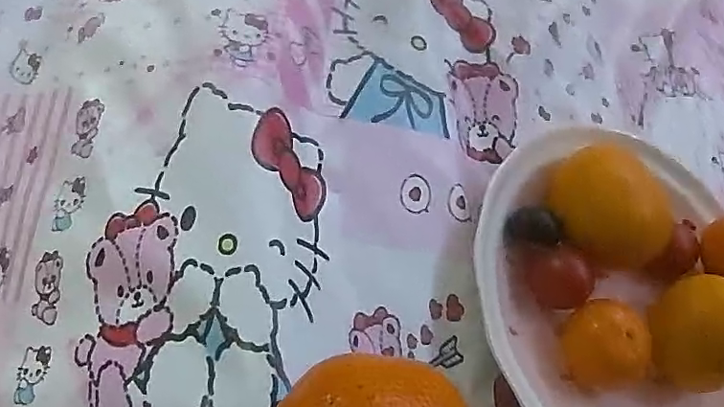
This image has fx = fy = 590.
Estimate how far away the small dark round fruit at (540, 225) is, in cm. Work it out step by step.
Physical span ~ 2.7 cm
Endpoints: (504, 222), (562, 227)
Apparent span = sqrt((562 - 504)**2 + (227 - 222)**2) = 58 px
Depth = focal length * physical span / apparent span = 590 * 2.7 / 58 = 27.5 cm
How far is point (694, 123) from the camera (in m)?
0.344
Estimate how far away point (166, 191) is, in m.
0.220
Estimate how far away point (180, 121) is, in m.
0.228
